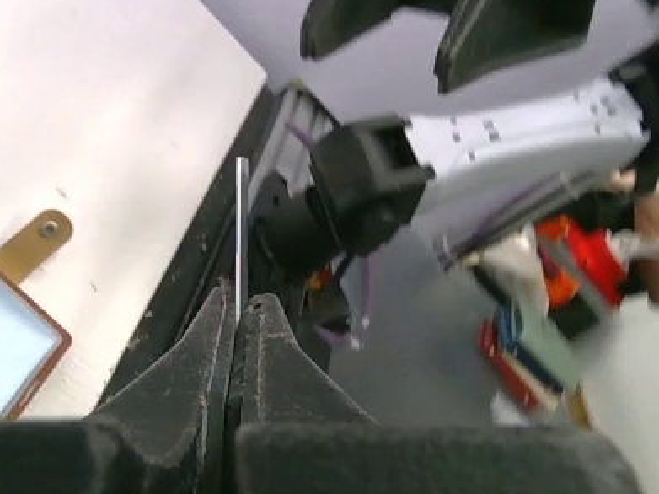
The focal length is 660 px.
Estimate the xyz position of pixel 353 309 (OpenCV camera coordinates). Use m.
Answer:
(0.021, 0.058, 0.627)

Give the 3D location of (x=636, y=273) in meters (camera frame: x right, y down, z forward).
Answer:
(0.681, 0.059, 1.519)

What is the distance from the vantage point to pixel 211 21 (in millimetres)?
718

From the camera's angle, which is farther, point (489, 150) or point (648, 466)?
point (648, 466)

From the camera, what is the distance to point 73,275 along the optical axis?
0.385 m

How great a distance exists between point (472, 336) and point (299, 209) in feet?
1.253

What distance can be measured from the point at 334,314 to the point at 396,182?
167 mm

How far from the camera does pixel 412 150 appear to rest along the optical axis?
48.7 centimetres

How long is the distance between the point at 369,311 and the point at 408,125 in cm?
21.7

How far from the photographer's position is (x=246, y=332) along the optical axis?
11.2 centimetres

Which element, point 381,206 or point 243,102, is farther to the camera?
point 243,102

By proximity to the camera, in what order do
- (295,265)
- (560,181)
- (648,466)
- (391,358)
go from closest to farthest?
(295,265), (391,358), (560,181), (648,466)

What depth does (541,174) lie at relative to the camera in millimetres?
527

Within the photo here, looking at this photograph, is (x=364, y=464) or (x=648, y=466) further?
(x=648, y=466)

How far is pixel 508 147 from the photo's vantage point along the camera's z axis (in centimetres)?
49.7

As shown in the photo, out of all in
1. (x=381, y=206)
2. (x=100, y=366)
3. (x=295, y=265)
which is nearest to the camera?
(x=100, y=366)

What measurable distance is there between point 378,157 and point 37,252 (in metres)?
0.244

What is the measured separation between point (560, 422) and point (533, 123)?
0.514m

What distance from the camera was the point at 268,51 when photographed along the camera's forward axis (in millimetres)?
776

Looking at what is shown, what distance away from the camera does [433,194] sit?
49.1cm

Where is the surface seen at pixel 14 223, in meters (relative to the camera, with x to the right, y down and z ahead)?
(-0.183, -0.014, 0.369)

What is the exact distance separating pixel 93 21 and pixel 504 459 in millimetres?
580

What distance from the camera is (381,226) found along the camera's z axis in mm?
484
